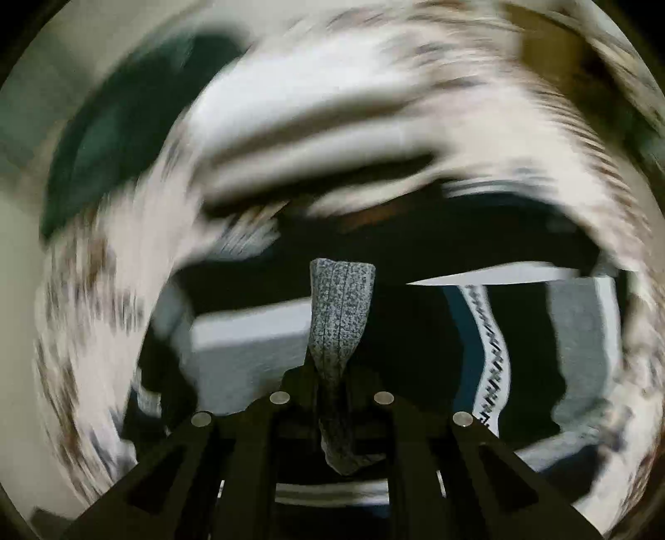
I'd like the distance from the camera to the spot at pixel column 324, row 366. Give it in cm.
9.8 cm.

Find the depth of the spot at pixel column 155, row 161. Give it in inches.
11.6 in.

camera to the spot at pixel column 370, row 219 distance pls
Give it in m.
0.164 m.

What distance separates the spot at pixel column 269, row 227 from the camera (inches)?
7.2 in.

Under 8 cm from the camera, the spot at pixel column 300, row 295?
No.

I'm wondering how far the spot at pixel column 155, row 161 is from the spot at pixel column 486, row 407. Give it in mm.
477 mm.

